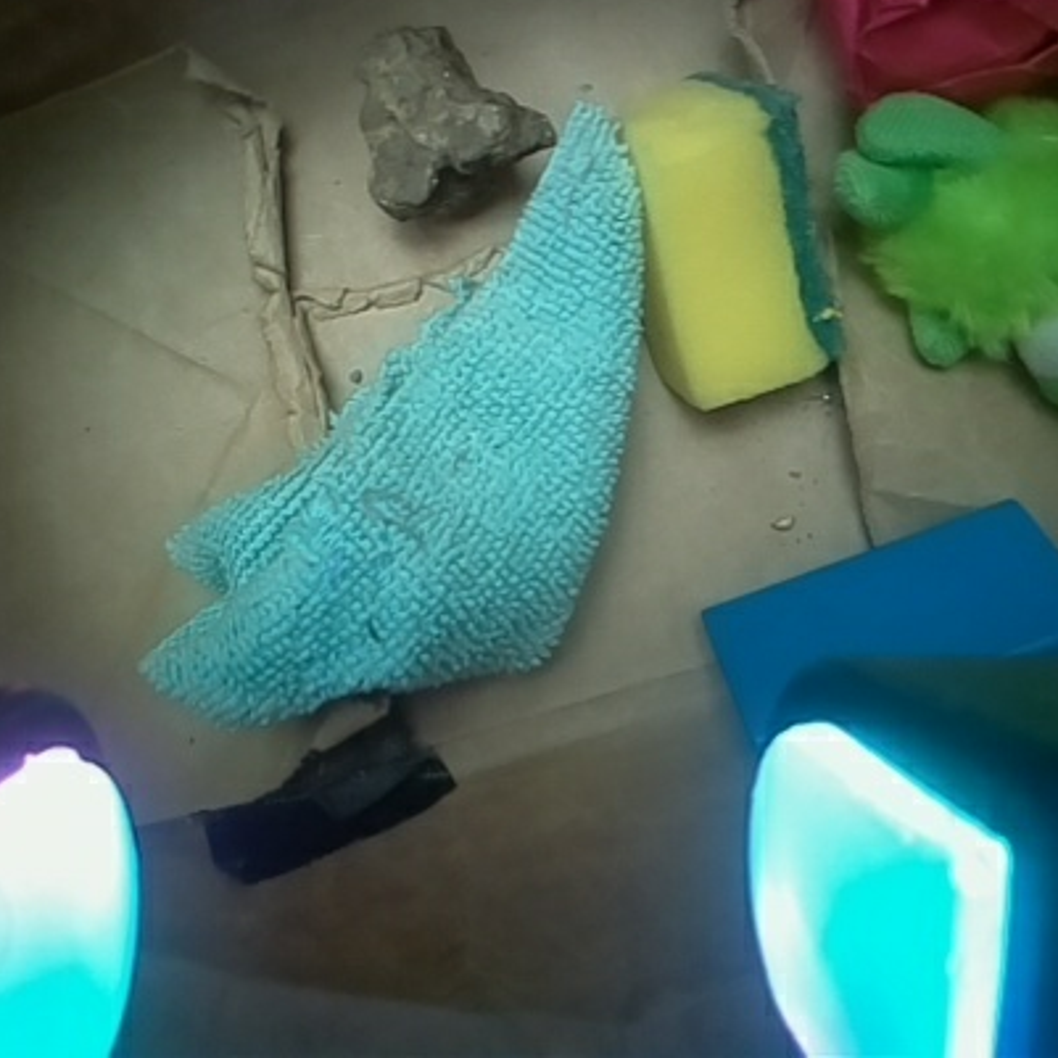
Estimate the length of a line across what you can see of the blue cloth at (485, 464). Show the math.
Physical size ~ 9.5 cm
Edge pixels: (242, 725), (640, 298)
Apparent size = sqrt((640 - 242)**2 + (725 - 298)**2) = 584 px
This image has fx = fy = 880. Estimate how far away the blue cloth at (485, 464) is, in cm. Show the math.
Distance = focal length * physical size / apparent size = 880 * 9.5 / 584 = 14.3 cm
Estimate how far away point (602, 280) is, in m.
0.15
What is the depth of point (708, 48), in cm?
17.7
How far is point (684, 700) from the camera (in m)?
0.17
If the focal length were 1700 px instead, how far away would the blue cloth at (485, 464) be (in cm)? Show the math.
Distance = focal length * physical size / apparent size = 1700 * 9.5 / 584 = 27.7 cm
